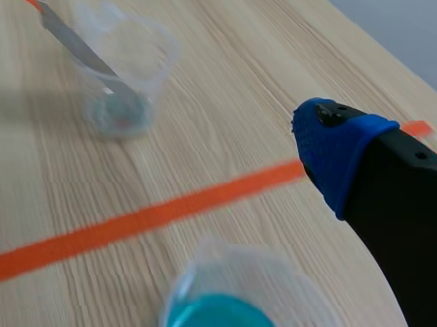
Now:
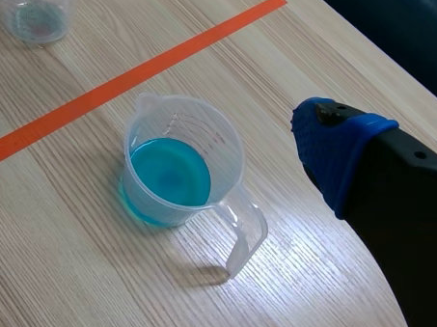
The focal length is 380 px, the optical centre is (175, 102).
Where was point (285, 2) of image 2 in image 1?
[431, 132]
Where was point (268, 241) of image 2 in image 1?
out of view
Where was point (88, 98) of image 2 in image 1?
[152, 214]
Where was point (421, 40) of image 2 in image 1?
out of view
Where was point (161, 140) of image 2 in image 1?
[225, 300]
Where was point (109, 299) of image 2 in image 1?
out of view
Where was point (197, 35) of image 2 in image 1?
hidden
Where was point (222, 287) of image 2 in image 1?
out of view
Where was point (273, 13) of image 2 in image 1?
hidden
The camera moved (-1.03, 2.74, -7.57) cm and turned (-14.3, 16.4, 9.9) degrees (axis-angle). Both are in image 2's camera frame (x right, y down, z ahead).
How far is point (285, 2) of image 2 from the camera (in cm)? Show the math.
Same point in image 1: (431, 132)
Lens distortion: too large to triangulate
Estimated depth ~ 55.1 cm
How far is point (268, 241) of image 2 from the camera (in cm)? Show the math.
Same point in image 1: out of view, so can't triangulate
Estimated depth ~ 34.9 cm
